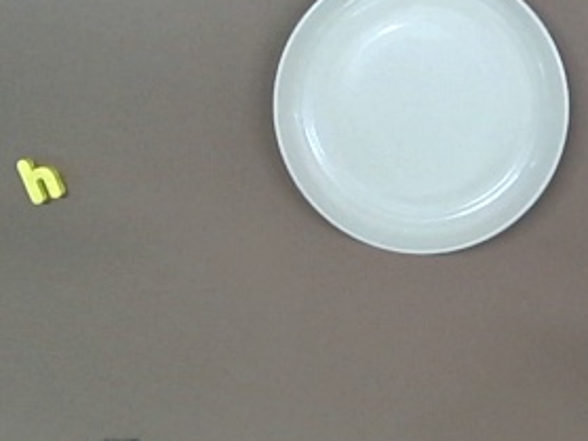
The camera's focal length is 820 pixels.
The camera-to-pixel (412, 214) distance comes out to five hundred seventy-four millimetres.
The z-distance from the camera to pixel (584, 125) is five hundred forty-one millimetres.
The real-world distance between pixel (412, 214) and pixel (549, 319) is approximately one hundred twenty-eight millimetres.
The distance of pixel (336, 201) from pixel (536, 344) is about one hundred eighty-one millimetres.
